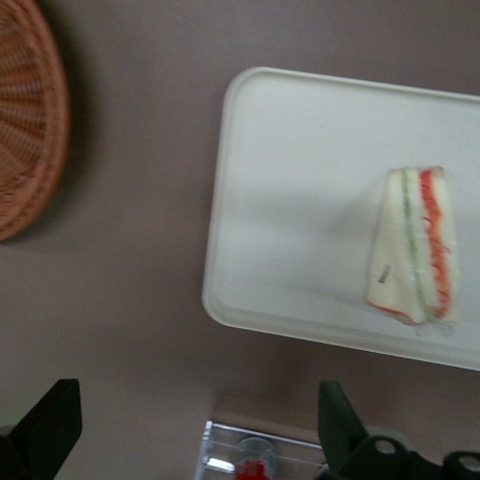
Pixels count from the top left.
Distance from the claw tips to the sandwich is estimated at 30cm.
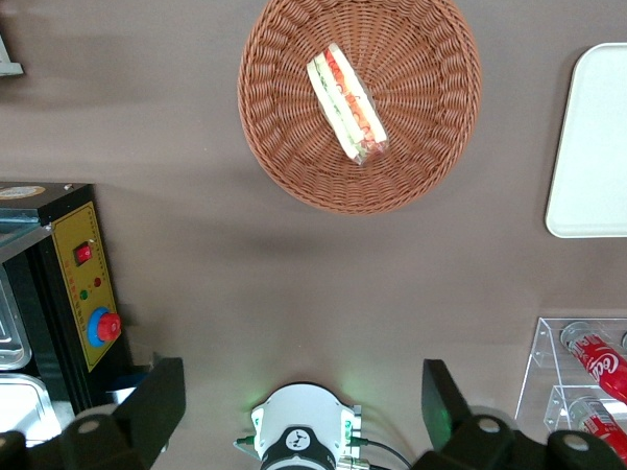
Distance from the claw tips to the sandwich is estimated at 35cm.
